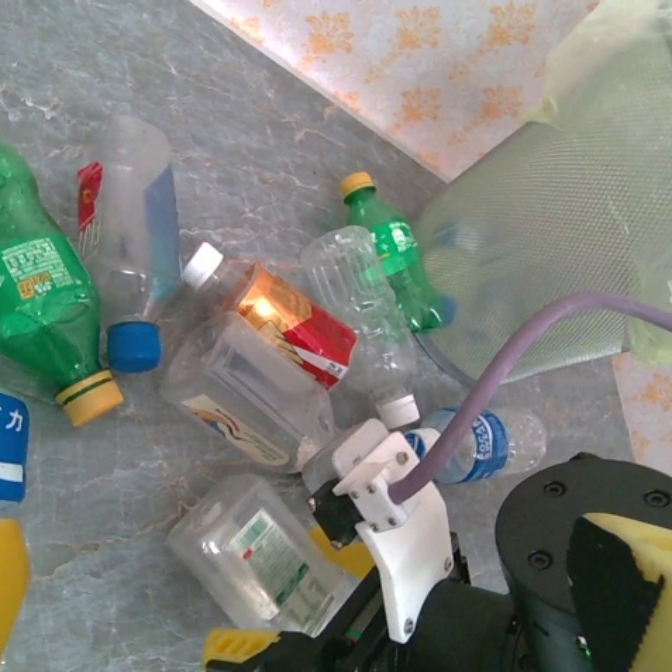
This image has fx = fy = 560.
> For a 0.038 m opening, is the yellow-orange cap at (90, 397) narrow enough?
[a] No
[b] Yes
b
> length the yellow-orange cap at (90, 397) please
[a] 0.06 m
[b] 0.12 m
[c] 0.01 m
[d] 0.03 m
d
> the depth at the soda-labelled bottle at (19, 271)?
[a] 1.14 m
[b] 0.27 m
[c] 0.56 m
b
> Give me the range from the camera to the yellow-orange cap at (90, 397).
[a] 0.20 m
[b] 0.14 m
[c] 0.29 m
[d] 0.10 m
c
